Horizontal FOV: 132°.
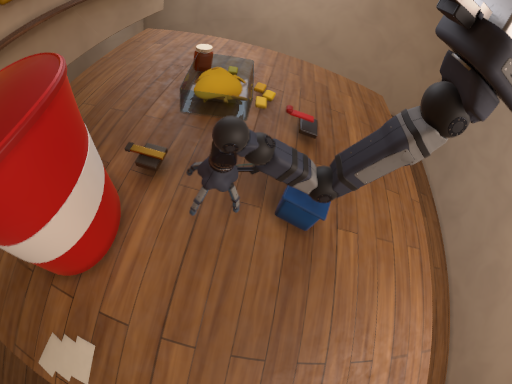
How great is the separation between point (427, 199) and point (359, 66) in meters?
1.942

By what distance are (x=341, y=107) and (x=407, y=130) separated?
90.6 centimetres

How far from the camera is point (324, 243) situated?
673 mm

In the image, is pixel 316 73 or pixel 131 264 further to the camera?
pixel 316 73

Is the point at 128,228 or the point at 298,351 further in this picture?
the point at 128,228

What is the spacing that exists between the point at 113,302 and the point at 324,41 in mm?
3154

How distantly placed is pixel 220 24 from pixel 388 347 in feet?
11.165

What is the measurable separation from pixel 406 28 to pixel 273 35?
176.4 cm

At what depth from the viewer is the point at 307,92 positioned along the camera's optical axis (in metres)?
1.127

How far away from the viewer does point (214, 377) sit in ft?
1.339

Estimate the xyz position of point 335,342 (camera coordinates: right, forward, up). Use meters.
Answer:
(0.230, 0.512, -0.436)

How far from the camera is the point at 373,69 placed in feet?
7.982

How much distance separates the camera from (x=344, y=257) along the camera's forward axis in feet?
2.173

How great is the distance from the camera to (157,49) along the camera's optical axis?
1087mm

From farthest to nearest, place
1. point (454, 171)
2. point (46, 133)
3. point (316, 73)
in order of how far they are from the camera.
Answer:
point (454, 171)
point (316, 73)
point (46, 133)

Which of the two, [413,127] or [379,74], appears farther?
[379,74]

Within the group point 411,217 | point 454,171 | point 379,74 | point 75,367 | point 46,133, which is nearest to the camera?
point 46,133

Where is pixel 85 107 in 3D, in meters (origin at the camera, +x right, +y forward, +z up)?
(-0.764, 0.739, 0.379)

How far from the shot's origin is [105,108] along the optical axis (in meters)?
0.758

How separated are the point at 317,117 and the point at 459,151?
2.253m

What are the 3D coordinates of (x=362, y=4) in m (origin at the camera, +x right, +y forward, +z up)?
(1.261, 1.746, 2.220)

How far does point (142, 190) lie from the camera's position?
62.3 cm

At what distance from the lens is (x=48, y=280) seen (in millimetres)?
400
